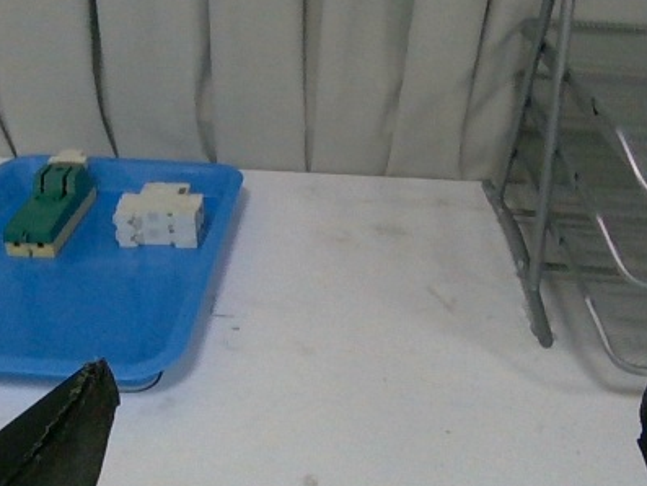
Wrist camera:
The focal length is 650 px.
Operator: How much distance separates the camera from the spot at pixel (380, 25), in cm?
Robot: About 66.3cm from the camera.
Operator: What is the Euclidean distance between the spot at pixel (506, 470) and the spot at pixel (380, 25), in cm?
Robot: Somewhere around 44.6cm.
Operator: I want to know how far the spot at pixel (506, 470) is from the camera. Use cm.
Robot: 41.4cm from the camera.
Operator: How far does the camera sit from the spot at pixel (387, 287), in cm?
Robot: The camera is 57.9cm from the spot at pixel (387, 287).
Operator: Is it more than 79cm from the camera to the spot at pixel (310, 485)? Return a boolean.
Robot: false
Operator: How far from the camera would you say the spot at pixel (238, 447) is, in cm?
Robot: Around 42.1cm.
